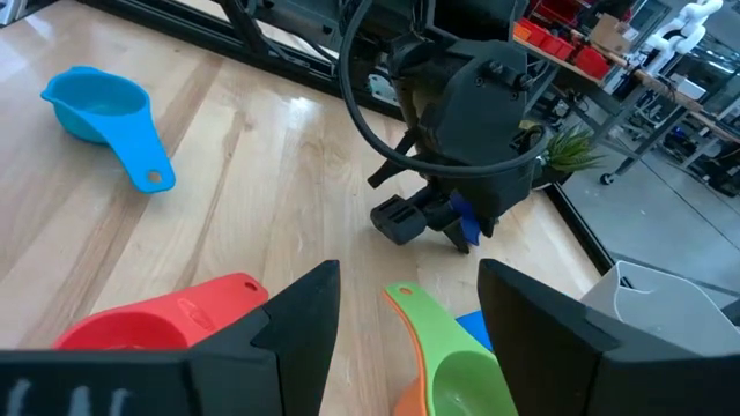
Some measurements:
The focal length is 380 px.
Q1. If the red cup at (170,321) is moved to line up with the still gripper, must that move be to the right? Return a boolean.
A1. true

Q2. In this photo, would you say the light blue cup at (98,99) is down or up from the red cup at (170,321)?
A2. up

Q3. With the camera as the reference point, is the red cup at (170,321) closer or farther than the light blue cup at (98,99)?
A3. closer

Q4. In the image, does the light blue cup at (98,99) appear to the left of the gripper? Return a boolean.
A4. true

